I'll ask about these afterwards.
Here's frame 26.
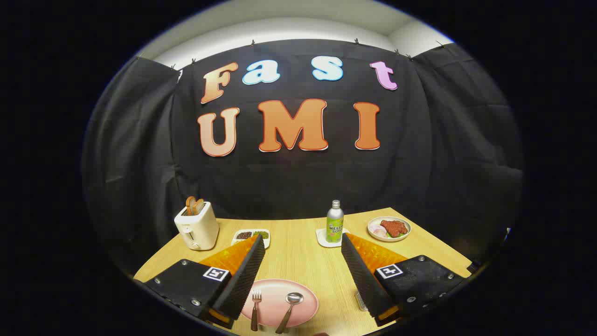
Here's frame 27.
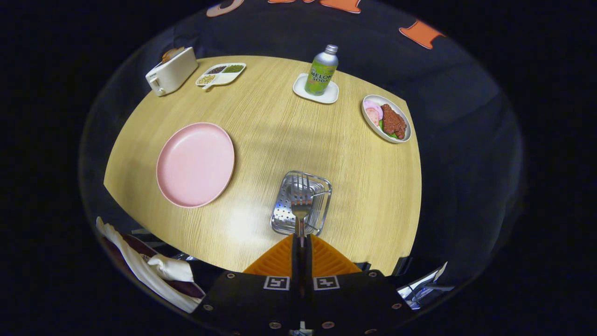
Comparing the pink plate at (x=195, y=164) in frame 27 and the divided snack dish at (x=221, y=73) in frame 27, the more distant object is the divided snack dish.
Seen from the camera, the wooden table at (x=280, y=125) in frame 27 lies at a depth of 13.4 inches.
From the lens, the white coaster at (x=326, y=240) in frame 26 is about 20.6 inches away.
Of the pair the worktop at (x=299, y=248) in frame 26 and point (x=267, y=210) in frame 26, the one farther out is point (x=267, y=210) in frame 26.
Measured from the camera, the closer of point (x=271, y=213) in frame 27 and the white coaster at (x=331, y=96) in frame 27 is point (x=271, y=213) in frame 27.
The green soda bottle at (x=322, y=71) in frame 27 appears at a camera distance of 10.9 inches.
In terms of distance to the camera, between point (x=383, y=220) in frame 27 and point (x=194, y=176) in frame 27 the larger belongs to point (x=383, y=220) in frame 27.
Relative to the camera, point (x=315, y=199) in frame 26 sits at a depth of 32.4 inches.
